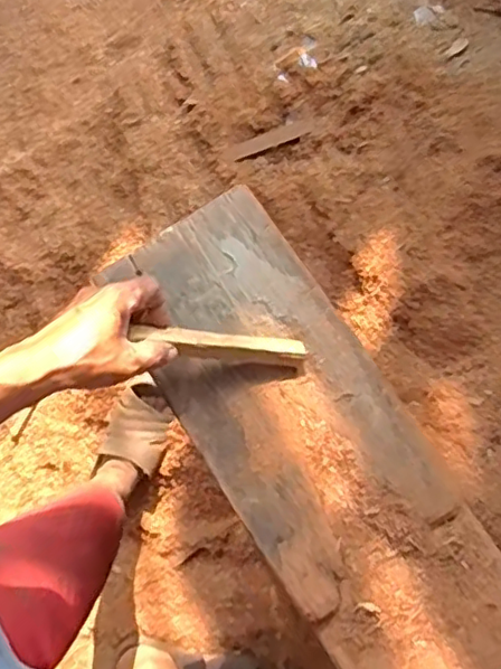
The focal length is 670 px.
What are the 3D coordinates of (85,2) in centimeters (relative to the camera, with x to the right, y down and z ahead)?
(-40.3, -80.6, 153.0)

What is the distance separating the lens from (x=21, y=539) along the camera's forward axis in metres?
0.758

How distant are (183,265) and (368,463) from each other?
263 millimetres

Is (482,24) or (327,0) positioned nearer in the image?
(482,24)

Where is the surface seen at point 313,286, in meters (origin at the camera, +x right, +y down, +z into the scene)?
(0.064, -0.050, 0.672)

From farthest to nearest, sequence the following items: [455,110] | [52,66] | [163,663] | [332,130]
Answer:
[52,66] → [163,663] → [332,130] → [455,110]

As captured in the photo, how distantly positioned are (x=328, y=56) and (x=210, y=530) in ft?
2.865

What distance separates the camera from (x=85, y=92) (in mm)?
1430

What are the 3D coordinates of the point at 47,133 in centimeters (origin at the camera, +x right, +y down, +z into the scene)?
(-44.2, -43.9, 141.4)

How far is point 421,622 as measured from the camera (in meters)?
0.654

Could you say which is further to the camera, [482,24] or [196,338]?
[482,24]

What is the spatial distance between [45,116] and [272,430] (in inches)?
43.18

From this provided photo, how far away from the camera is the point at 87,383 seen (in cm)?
55.1

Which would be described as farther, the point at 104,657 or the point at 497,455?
the point at 104,657

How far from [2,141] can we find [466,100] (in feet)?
3.419

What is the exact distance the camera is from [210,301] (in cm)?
67.0

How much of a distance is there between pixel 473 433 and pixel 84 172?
3.042 feet

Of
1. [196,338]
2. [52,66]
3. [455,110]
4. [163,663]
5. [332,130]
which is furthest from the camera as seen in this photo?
[52,66]

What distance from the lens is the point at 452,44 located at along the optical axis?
0.994 metres

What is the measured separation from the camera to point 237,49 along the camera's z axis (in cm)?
121.9

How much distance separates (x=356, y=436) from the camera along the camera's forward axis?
25.65 inches

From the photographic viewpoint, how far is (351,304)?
3.343ft

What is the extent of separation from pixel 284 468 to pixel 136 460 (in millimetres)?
658
